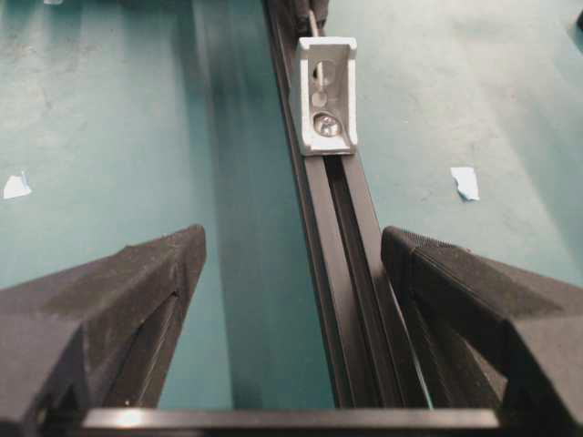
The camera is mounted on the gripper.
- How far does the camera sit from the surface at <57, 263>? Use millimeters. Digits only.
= 198
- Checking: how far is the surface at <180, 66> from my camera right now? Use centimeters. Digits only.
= 26.7
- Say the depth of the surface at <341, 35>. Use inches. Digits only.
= 11.7
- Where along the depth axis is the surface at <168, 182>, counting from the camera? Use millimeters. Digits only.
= 226
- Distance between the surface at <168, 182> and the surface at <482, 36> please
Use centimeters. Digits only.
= 19.4
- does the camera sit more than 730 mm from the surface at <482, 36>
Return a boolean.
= false
